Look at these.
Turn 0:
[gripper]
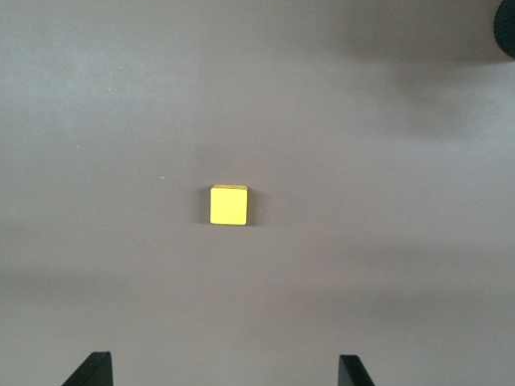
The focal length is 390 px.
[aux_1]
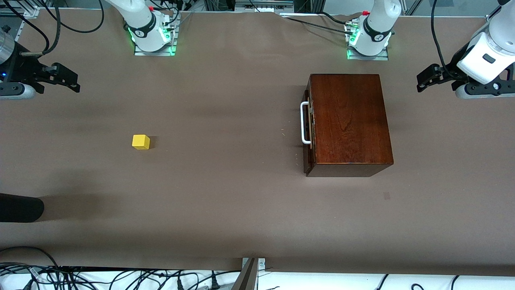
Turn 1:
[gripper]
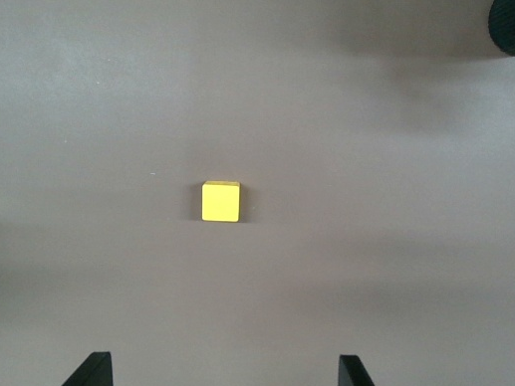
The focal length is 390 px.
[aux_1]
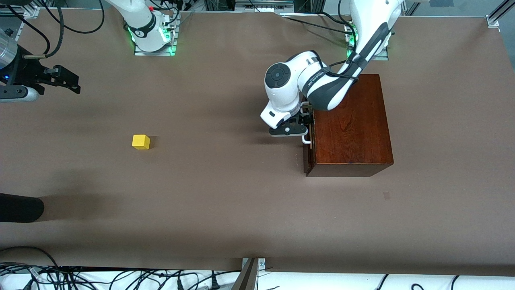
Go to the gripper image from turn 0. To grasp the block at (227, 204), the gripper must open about 5 cm.
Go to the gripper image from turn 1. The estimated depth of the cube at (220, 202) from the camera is 52 cm.
